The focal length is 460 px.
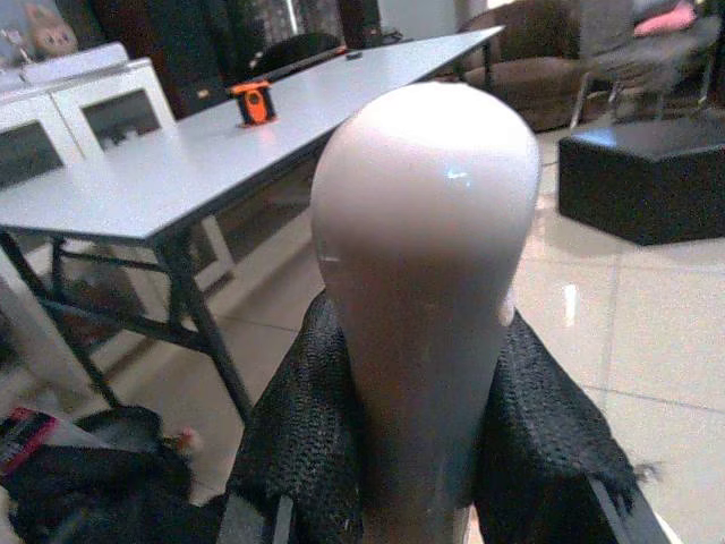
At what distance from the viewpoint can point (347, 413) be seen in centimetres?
6.2

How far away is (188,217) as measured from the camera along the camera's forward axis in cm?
59.0

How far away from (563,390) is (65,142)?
1.582 metres

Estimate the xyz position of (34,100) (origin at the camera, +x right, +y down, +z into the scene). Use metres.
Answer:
(-0.905, -0.468, 1.238)

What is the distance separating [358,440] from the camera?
0.066m

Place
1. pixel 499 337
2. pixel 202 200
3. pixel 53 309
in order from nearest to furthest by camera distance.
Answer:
1. pixel 499 337
2. pixel 202 200
3. pixel 53 309

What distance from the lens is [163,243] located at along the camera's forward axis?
1.905ft

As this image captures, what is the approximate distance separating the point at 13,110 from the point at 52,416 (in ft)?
2.815

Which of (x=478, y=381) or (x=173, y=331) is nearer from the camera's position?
(x=478, y=381)

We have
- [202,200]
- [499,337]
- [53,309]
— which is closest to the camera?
[499,337]

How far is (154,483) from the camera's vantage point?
887mm

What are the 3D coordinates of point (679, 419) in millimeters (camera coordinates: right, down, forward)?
(616, 291, 907)

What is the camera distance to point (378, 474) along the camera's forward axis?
0.068 m

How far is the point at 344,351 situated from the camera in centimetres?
6.5

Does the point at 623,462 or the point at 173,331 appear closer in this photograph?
the point at 623,462

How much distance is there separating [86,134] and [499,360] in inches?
63.10

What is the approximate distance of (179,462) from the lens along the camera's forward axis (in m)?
1.010

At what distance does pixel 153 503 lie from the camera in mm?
813

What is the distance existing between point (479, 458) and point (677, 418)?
1.066m

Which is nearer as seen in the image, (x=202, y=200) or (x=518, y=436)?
(x=518, y=436)

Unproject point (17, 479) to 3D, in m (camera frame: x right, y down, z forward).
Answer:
(-0.624, 0.369, 0.815)

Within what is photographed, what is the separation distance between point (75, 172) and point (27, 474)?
59.3cm

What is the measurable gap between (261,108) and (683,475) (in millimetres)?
1079
